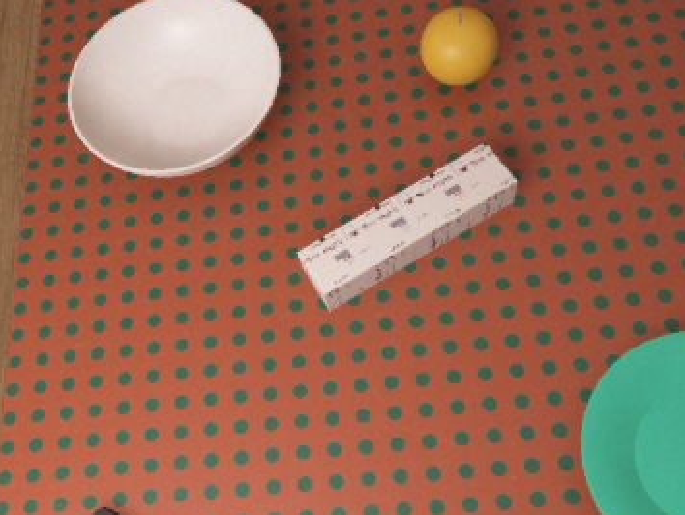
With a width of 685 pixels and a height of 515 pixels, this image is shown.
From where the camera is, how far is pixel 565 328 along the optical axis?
2.011ft

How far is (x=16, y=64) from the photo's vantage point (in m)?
1.749

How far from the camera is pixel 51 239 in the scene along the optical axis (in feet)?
2.289

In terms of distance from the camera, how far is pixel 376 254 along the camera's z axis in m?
0.616

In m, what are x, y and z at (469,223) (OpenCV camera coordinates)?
(0.104, -0.028, 0.648)

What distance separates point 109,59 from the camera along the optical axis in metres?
0.733

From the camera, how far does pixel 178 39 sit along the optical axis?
29.54 inches

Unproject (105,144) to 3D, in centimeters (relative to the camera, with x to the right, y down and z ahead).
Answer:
(-21.3, -10.1, 69.9)

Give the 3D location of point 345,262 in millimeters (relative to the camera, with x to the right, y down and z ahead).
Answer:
(2, 4, 616)

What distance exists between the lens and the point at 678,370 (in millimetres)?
581

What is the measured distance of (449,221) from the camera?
0.622 metres

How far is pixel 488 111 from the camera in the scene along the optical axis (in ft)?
2.303
